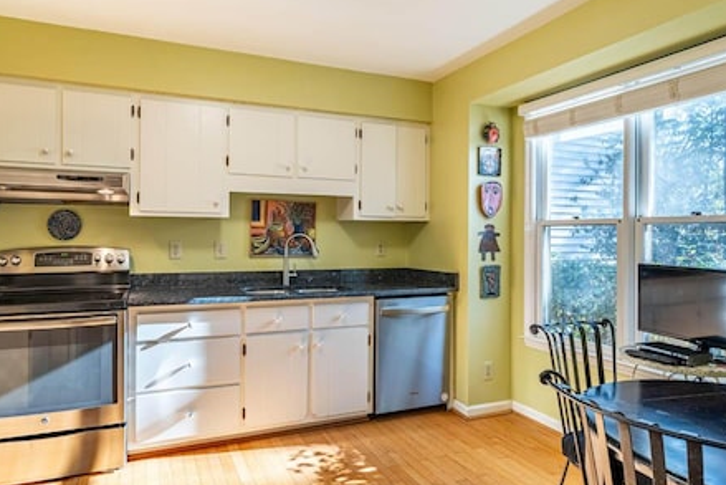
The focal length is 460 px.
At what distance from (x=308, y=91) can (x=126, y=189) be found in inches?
56.9

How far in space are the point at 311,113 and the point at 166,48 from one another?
1.08 metres

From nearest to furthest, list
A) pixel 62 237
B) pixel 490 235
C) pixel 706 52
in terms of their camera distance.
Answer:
1. pixel 706 52
2. pixel 62 237
3. pixel 490 235

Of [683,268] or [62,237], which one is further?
[62,237]

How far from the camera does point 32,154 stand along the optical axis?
251 centimetres

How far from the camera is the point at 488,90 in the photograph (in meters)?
3.23

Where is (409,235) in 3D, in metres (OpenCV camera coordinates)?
(0.38, -0.06, 4.09)

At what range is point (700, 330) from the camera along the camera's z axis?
2.30 metres

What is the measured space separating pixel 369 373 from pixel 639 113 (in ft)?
7.51

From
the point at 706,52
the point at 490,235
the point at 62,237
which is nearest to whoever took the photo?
the point at 706,52

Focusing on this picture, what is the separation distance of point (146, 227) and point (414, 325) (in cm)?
204

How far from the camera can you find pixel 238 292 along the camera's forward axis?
3.09m

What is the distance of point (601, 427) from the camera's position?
124cm

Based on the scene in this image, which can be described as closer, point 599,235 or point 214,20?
point 214,20

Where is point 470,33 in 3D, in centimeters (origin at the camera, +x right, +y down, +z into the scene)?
(66, -131, 295)

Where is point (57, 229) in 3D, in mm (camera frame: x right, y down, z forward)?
(-2013, -88, 2803)

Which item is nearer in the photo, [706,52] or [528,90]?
[706,52]

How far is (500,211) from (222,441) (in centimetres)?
254

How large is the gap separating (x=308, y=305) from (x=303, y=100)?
1.47 metres

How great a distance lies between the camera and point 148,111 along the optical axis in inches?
111

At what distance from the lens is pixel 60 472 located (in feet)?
7.56

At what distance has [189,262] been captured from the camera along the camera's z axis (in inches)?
127

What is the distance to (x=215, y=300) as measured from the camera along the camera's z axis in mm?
2757
